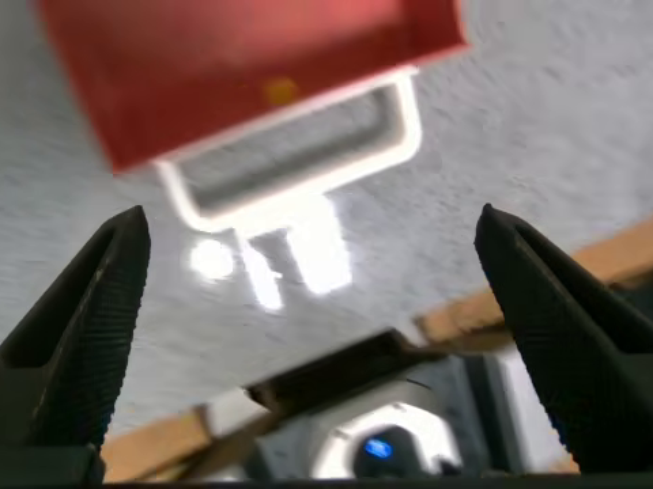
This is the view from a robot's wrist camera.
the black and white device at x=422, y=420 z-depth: 41.1 centimetres
